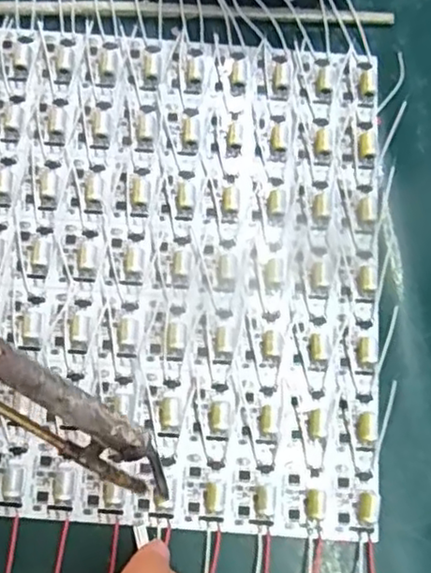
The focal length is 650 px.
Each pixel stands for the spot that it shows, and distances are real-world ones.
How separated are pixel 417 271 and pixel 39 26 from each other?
23.2 cm

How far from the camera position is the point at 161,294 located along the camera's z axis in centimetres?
30.7

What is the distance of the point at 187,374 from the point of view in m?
0.30

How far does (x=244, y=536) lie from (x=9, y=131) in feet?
0.74

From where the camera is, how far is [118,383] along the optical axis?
29.8cm

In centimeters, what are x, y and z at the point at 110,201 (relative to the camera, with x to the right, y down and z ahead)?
(-5.3, -4.2, 31.6)

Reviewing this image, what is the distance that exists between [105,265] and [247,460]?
0.11m

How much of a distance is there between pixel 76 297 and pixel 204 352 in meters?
0.07

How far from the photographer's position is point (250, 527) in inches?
11.32

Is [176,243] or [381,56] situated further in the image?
[381,56]

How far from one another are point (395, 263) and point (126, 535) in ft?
0.59

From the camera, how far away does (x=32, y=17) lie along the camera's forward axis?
0.34 m

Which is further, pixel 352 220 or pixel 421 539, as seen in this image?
pixel 352 220

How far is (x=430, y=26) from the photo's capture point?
35.7 centimetres

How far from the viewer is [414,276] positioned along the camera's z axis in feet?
1.06

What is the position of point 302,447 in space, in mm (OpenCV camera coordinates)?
(39, 73, 298)

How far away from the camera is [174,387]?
0.30 metres

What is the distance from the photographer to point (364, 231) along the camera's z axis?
325mm

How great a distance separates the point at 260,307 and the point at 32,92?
0.16 metres

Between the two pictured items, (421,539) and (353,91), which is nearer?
(421,539)

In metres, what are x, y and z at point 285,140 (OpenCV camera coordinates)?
(0.034, -0.073, 0.329)
